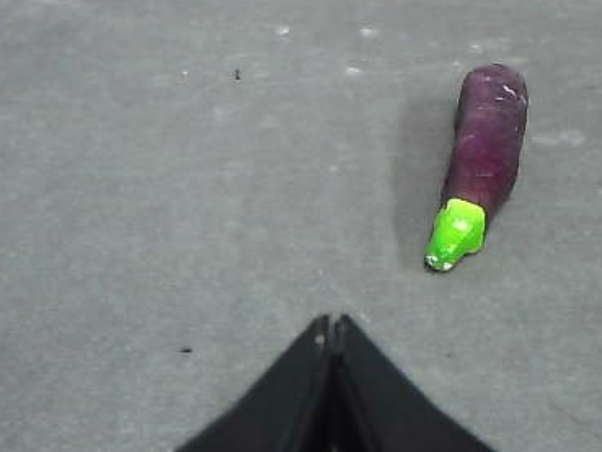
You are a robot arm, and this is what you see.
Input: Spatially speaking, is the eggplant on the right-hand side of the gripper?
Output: Yes.
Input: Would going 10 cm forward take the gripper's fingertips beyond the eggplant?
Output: No.
